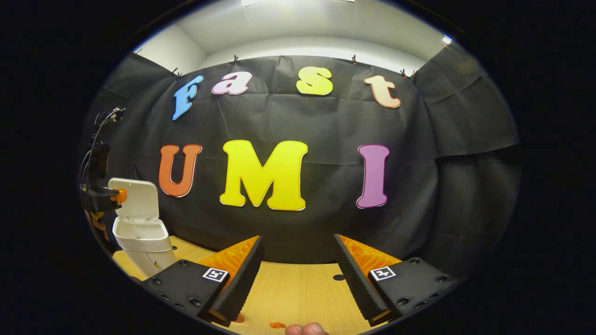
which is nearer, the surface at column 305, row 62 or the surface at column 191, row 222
the surface at column 191, row 222
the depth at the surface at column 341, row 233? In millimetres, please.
560 millimetres
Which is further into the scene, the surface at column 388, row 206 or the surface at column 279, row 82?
the surface at column 279, row 82
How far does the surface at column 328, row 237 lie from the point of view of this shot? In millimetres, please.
561 millimetres
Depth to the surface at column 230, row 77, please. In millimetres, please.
627 millimetres
